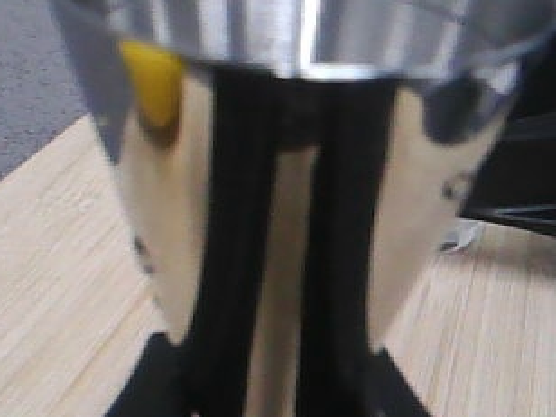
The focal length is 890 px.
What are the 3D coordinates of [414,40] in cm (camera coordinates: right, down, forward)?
(1.7, -2.1, 11.0)

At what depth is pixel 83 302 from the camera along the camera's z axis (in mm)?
255

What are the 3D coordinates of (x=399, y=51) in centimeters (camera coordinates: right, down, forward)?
(1.5, -2.0, 11.1)

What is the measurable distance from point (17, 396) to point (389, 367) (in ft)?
0.485

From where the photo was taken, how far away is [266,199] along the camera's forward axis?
7.0cm

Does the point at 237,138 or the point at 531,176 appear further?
the point at 531,176

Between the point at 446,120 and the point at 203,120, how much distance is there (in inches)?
0.75

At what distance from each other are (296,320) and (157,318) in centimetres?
17.6

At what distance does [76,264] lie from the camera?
0.269 metres

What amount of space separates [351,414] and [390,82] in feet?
0.134

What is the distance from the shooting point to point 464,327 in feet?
0.847

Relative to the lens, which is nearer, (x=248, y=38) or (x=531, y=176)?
(x=248, y=38)

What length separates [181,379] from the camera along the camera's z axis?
0.094 meters

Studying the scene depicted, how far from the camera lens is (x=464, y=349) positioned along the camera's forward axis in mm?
251

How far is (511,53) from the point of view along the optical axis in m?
0.074

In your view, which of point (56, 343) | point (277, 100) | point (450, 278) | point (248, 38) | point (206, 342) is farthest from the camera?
point (450, 278)

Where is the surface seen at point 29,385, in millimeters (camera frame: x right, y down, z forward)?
(-62, 44, 225)

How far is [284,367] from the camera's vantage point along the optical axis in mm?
85

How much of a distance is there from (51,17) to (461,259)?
30.3 centimetres

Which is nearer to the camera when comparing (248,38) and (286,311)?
(286,311)

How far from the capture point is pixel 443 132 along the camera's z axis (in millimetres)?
70

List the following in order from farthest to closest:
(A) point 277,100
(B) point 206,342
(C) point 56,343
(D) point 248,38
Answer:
(C) point 56,343 > (D) point 248,38 > (B) point 206,342 > (A) point 277,100
